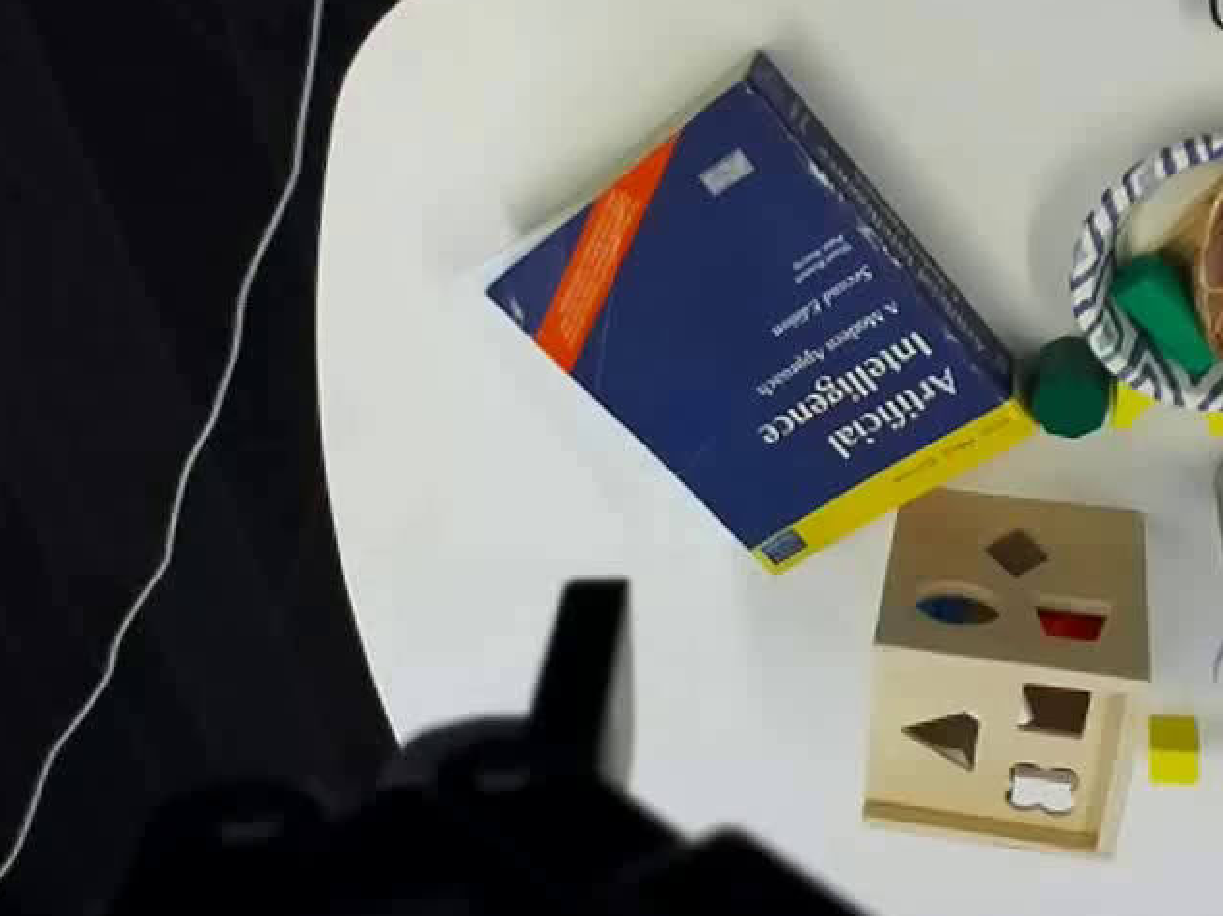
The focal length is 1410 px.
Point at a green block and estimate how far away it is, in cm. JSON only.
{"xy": [1146, 290], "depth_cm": 69.7}
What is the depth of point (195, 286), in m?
1.71
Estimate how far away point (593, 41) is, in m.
0.71
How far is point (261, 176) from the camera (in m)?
1.60
